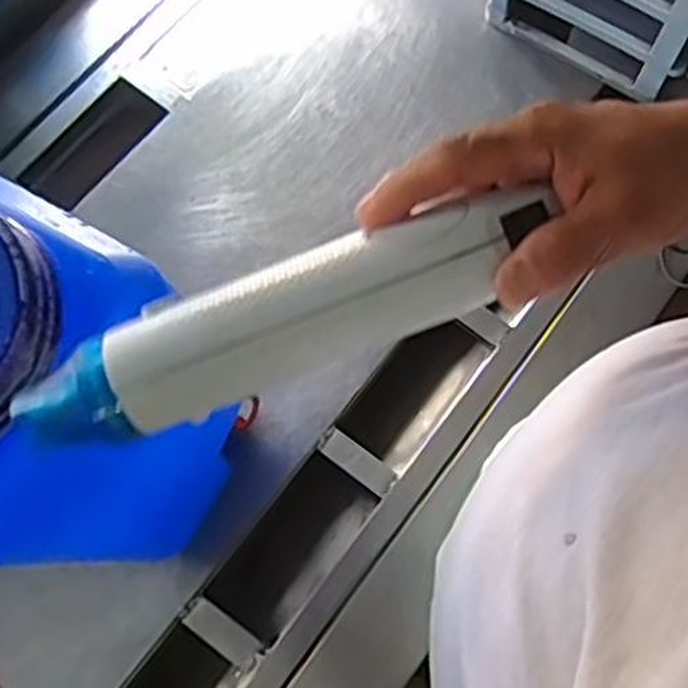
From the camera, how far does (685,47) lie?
0.686 metres

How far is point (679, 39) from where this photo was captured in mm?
676

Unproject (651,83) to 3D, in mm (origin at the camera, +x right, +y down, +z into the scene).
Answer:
(303, -256, 741)

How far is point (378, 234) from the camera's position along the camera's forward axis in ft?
1.017

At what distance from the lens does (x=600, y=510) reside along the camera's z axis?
0.306m

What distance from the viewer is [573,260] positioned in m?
0.293

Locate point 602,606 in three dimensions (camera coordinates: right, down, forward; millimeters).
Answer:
(93, 92, 282)

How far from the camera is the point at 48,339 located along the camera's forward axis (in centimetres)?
36.5

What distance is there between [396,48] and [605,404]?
579 mm

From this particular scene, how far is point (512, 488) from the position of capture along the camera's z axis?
364 mm

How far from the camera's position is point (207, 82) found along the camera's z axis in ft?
2.717

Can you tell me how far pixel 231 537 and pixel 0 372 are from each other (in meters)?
0.420

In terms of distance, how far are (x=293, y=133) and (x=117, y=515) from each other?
40.8cm

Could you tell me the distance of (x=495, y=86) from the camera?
79.5 centimetres

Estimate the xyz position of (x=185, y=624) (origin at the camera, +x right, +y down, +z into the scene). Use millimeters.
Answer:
(-121, 224, 709)
